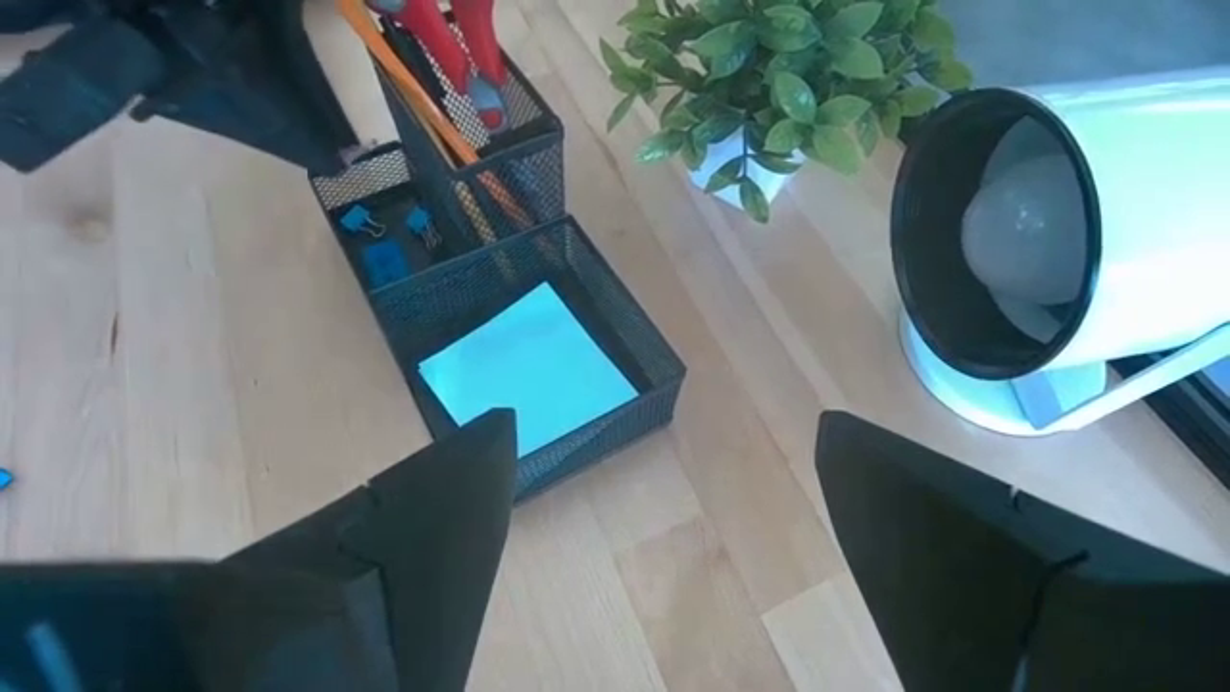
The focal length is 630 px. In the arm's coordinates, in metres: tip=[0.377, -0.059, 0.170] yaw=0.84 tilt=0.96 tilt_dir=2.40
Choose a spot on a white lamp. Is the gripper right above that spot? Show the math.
White lamp: at (1061, 198)
Where the gripper would land: (628, 633)
Gap right in the picture ≈ 0.153 m
Gap up in the picture ≈ 0.124 m
Picture right, in the arm's axes = (cos(yaw), sin(yaw)) = (cos(0.84), sin(0.84)) = (0.667, 0.745)
Picture up, in the arm's axes = (-sin(yaw), cos(yaw)) = (-0.745, 0.667)
Move = gap right * picture right + gap up * picture up = 0.153 * (0.667, 0.745) + 0.124 * (-0.745, 0.667) = (0.010, 0.197) m
Target = tip + move = (0.377, -0.059) + (0.010, 0.197) = (0.387, 0.138) m
Length of the move = sqrt(0.010^2 + 0.197^2) = 0.197 m
Lined up (within 0.02 m)? 0.197 >= 0.02, so no
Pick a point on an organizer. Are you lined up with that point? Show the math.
Organizer: at (433, 306)
Where the gripper would land: (628, 633)
Gap right in the picture ≈ -0.096 m
Gap up in the picture ≈ 0.141 m
Picture right, in the arm's axes = (cos(yaw), sin(yaw)) = (cos(0.84), sin(0.84)) = (0.667, 0.745)
Picture up, in the arm's axes = (-sin(yaw), cos(yaw)) = (-0.745, 0.667)
Move = gap right * picture right + gap up * picture up = -0.096 * (0.667, 0.745) + 0.141 * (-0.745, 0.667) = (-0.169, 0.023) m
Target = tip + move = (0.377, -0.059) + (-0.169, 0.023) = (0.208, -0.036) m
Length of the move = sqrt((-0.169)^2 + 0.023^2) = 0.171 m
Lined up (within 0.02 m)? 0.171 >= 0.02, so no
